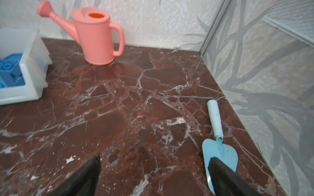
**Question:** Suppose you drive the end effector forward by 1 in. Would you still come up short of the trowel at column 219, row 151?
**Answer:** yep

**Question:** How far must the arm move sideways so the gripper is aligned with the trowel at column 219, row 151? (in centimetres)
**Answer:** The left-right offset of the trowel at column 219, row 151 with respect to the end effector is 13.4 cm right.

